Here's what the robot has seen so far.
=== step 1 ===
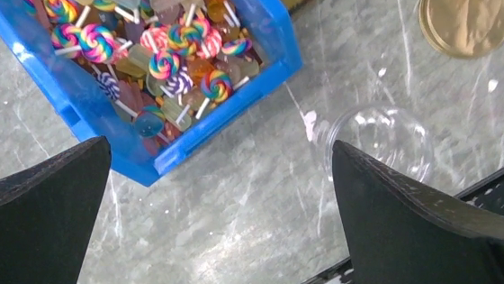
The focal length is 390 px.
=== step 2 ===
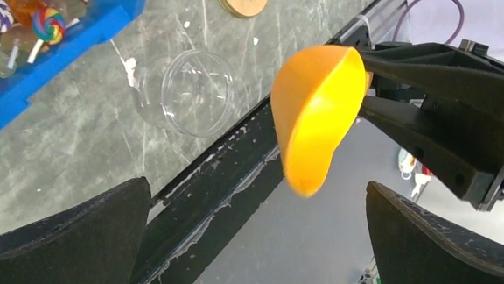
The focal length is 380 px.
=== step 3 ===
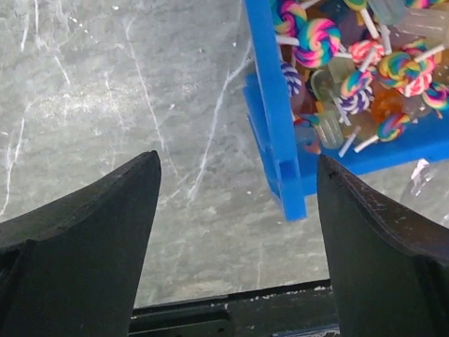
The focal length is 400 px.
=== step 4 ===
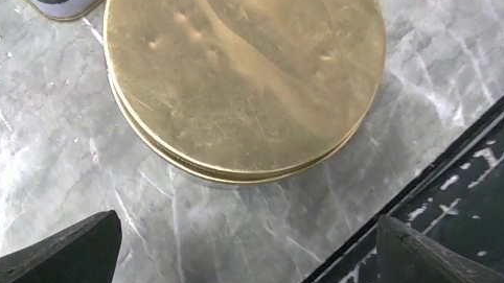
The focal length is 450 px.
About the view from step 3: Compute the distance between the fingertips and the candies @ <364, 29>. Roughly 116 millimetres.
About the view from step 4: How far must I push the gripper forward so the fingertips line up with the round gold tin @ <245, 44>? The round gold tin @ <245, 44>: 30 millimetres.
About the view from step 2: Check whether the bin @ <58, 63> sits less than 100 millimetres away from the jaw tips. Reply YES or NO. NO
